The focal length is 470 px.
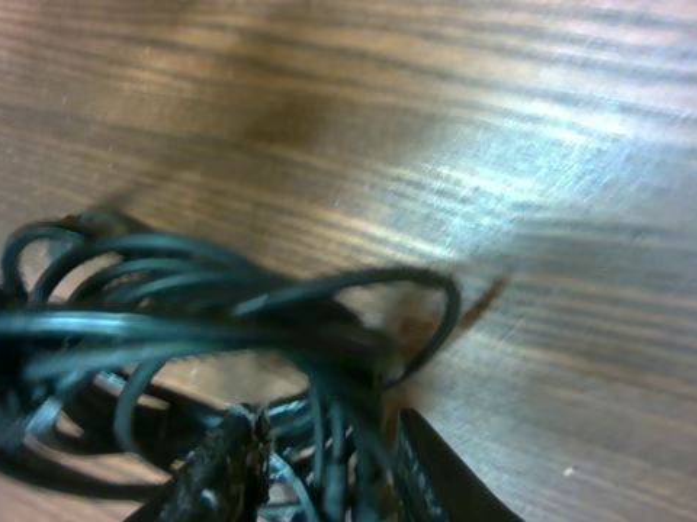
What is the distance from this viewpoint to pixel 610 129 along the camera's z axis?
124mm

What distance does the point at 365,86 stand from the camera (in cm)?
14.8

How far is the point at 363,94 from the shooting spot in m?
0.15

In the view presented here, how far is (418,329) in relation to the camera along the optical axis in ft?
0.47

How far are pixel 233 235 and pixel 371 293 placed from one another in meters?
0.06

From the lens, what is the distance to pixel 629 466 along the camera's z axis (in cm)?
12.4

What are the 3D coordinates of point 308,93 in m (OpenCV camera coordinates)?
(-0.013, -0.056, 0.156)

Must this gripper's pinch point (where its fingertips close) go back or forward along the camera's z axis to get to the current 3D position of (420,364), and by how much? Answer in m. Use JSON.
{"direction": "forward", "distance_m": 0.049}

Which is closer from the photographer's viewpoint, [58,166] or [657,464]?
[657,464]

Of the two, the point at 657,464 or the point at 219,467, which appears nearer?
the point at 219,467

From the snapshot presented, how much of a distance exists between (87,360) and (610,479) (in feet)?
0.43

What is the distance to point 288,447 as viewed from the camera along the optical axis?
135mm

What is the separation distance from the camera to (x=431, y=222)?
14.2cm

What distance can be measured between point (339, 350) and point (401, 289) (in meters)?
0.04

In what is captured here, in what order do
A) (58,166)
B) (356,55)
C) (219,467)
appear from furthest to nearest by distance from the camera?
(58,166) > (356,55) > (219,467)

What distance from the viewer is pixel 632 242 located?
12.3 centimetres

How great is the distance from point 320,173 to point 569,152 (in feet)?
0.24

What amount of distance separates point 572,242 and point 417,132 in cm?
5.4

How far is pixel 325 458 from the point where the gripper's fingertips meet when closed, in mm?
33

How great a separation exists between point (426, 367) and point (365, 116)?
3.15 inches

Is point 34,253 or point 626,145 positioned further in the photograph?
point 34,253

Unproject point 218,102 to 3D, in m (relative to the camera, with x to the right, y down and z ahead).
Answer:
(-0.047, -0.057, 0.168)

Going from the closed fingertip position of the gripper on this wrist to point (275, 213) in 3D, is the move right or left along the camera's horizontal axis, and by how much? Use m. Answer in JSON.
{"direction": "left", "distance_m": 0.022}

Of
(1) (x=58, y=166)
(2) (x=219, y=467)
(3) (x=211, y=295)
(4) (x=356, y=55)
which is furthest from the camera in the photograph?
(1) (x=58, y=166)

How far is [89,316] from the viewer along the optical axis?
2.87 inches

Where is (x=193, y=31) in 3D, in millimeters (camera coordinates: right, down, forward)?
(-57, -85, 172)

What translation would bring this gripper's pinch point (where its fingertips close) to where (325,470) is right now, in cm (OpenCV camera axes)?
(-0.3, 2.1, 2.9)
